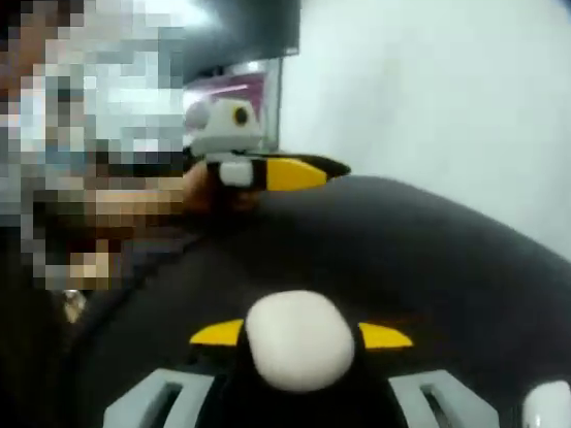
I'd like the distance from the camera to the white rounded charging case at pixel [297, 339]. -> 78 mm
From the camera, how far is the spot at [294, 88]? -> 1576 mm
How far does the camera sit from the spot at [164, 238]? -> 225 mm
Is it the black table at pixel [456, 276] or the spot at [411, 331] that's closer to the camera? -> the spot at [411, 331]
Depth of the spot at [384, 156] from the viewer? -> 752 mm
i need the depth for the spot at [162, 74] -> 679 mm
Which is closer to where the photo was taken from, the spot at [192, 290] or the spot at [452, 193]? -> the spot at [192, 290]
